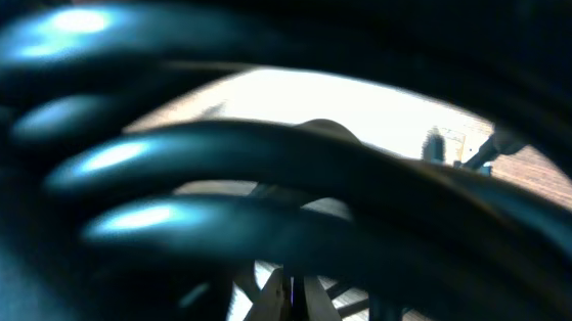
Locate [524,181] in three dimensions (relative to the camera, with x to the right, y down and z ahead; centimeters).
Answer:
(18.0, 1.6, 24.3)

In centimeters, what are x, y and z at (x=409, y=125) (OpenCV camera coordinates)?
(11.3, -3.2, 30.0)

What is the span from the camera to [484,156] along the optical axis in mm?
258

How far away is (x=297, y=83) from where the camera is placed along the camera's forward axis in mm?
381

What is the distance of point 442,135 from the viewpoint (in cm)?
28.2

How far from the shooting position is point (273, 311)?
0.067 metres

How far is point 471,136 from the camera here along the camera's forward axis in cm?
26.9

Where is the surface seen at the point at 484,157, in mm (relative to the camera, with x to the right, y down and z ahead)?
(159, -2, 258)

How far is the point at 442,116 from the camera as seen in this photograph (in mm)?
285

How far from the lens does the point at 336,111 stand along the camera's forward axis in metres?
0.347

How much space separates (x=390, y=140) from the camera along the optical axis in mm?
306

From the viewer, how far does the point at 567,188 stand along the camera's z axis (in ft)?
0.747
